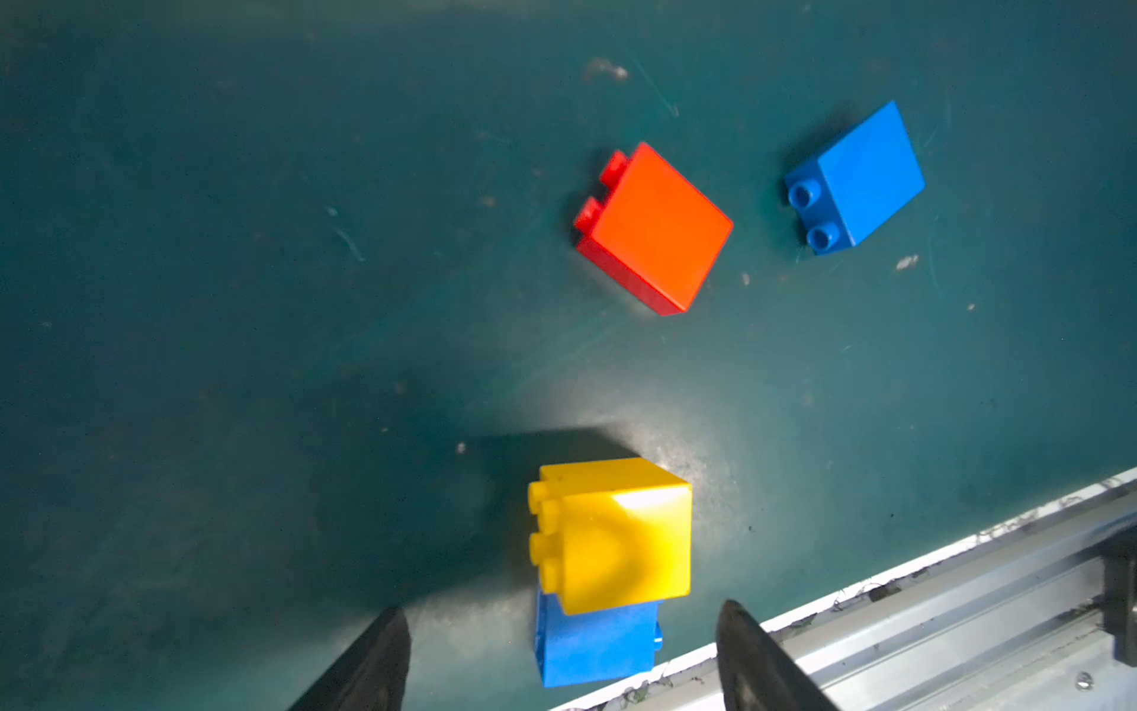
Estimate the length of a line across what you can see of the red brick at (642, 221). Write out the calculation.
Actual size ≈ 3.9 cm
Opposite edges: (608, 194), (707, 273)
Size in pixels = √((707 - 608)² + (273 - 194)²) = 127 px
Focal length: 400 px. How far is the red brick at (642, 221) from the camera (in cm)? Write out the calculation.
Distance = focal length · actual size / size in pixels = 400 · 3.9 / 127 = 12.3 cm
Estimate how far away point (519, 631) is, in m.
0.138
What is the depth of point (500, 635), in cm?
13.6
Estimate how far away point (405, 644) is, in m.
0.090
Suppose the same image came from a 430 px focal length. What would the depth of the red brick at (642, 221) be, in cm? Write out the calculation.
Distance = focal length · actual size / size in pixels = 430 · 3.9 / 127 = 13.2 cm
